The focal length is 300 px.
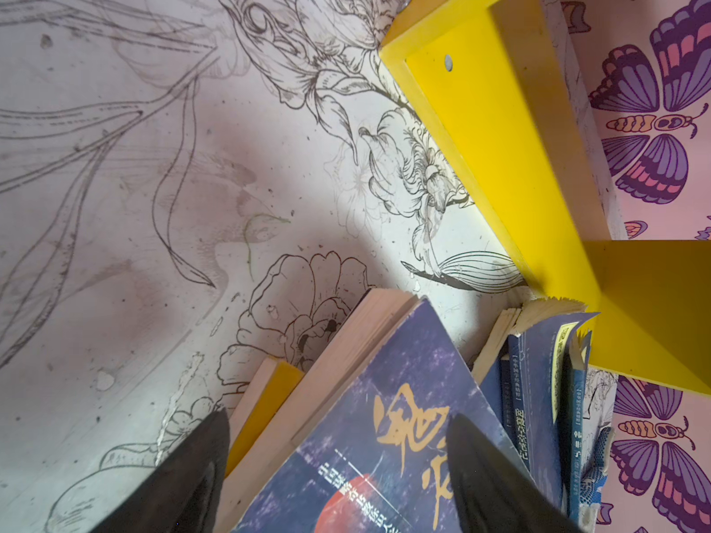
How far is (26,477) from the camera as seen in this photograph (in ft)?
0.29

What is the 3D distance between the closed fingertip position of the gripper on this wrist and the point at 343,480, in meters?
0.04

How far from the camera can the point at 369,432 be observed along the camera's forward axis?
12.7 centimetres

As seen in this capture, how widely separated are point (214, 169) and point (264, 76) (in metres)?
0.05

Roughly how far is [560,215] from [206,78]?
1.249 ft

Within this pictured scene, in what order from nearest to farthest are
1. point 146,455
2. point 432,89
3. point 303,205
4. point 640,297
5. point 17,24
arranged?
point 17,24
point 146,455
point 303,205
point 432,89
point 640,297

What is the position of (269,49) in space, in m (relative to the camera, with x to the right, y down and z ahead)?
(-0.040, -0.094, 0.134)

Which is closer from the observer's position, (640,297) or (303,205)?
(303,205)

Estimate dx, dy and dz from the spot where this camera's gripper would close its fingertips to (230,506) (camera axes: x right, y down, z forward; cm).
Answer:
(-3.7, 2.9, 0.8)

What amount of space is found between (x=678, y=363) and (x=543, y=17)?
16.48 inches

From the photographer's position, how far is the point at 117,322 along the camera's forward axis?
10.3 centimetres

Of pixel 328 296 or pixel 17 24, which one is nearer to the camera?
pixel 17 24

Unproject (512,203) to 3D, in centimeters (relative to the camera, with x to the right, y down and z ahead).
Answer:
(14.0, -5.3, 27.8)

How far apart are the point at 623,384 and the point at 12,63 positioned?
3.181 feet

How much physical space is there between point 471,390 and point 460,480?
7.5 cm

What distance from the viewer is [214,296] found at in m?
0.12

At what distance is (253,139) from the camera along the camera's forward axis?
131 mm

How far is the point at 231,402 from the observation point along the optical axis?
13.1 cm

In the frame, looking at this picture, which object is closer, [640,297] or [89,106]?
[89,106]

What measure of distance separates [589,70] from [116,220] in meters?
0.60

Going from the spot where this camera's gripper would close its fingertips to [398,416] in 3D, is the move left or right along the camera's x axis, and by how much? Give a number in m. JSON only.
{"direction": "right", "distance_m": 0.025}

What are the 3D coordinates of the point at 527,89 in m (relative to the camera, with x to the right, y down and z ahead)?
(0.160, -0.155, 0.288)

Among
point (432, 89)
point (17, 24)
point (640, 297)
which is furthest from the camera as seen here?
point (640, 297)

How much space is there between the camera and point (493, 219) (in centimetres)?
26.6

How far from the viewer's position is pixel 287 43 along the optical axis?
14.0 cm

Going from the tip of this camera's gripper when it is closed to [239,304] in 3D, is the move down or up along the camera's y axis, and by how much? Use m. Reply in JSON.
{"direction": "up", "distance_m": 0.033}

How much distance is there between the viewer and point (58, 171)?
9.0 cm
